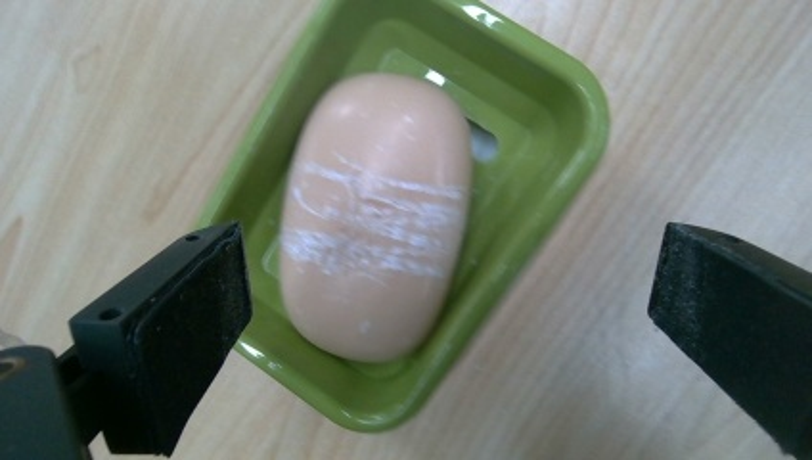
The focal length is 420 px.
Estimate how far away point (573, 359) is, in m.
0.154
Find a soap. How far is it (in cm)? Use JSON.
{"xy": [380, 177], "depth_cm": 11.4}
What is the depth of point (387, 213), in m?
0.115
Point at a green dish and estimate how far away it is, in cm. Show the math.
Pixel: (525, 91)
Edges: (260, 106), (512, 280)
Apparent span = √((512 - 260)² + (280 - 106)²) = 306 px
Actual span ≈ 8.9 cm
Depth = focal length × actual span / apparent span = 420 × 8.9 / 306 = 12.2 cm
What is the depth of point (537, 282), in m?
0.153
